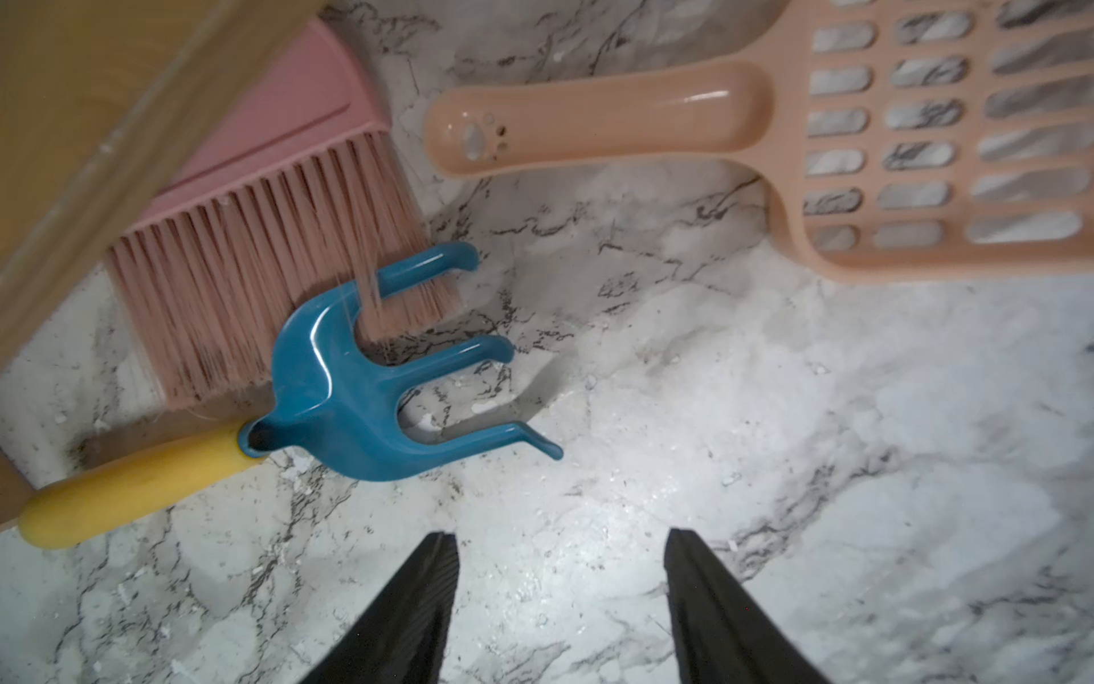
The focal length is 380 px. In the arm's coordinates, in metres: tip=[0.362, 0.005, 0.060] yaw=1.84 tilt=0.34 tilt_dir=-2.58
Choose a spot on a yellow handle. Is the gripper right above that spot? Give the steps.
Yellow handle: pixel (111, 495)
Going straight down, the gripper lands at: (564, 463)
Offset right in the picture ≈ -0.168 m
Offset up in the picture ≈ -0.012 m
Picture right, in the arm's axes = (cos(yaw), sin(yaw)) = (cos(1.84), sin(1.84)) = (-0.266, 0.964)
Picture up, in the arm's axes = (-sin(yaw), cos(yaw)) = (-0.964, -0.266)
Move = offset right × picture right + offset up × picture up = -0.168 × (-0.266, 0.964) + (-0.012) × (-0.964, -0.266) = (0.056, -0.159) m
New position = tip + move = (0.362, 0.005) + (0.056, -0.159) = (0.418, -0.154) m
Length of the move = √(0.056² + (-0.159)²) = 0.169 m
Lined up (within 0.02 m)? 0.169 ≥ 0.02, so no
